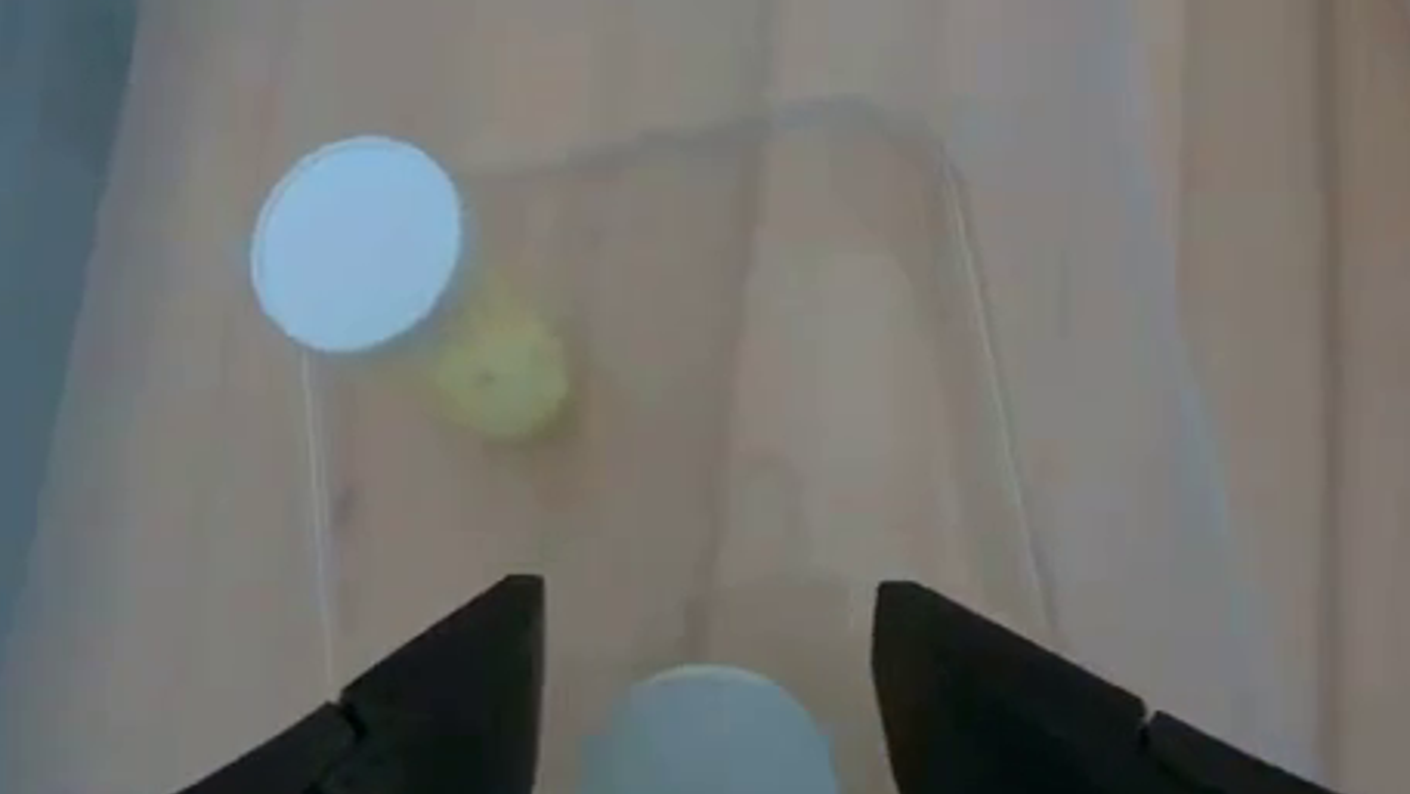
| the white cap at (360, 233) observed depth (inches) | 4.0 |
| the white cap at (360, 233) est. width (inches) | 0.9 |
